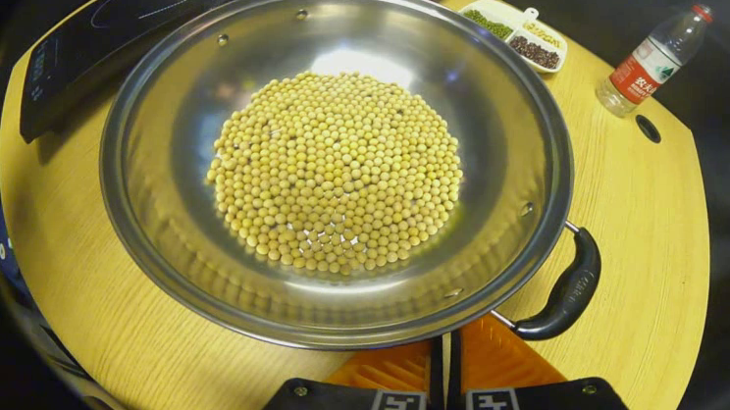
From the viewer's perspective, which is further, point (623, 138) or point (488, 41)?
point (623, 138)

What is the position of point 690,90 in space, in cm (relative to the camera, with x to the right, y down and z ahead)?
(54.9, -21.7, 28.9)

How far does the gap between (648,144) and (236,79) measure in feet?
1.551

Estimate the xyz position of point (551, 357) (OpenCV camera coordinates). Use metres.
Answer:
(0.118, 0.124, 0.166)

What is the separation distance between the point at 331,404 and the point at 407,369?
0.110 ft

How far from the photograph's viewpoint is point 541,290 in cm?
18.9

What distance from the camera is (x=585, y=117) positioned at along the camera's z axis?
290mm

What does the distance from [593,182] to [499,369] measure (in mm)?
251

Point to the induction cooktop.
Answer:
[135,17]

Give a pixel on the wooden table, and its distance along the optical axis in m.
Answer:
(645, 247), 0.213 m

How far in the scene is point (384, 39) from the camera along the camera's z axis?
0.206 m

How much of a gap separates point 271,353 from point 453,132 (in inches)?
7.69

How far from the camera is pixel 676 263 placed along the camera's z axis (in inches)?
8.09

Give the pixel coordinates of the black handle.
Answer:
(562, 295)

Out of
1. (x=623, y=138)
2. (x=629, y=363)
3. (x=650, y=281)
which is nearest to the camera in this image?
(x=629, y=363)

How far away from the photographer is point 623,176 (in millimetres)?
254

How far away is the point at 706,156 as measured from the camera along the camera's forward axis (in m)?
0.333

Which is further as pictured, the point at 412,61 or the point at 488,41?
the point at 412,61

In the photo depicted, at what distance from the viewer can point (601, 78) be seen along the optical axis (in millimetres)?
345

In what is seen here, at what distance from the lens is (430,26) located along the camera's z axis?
193mm
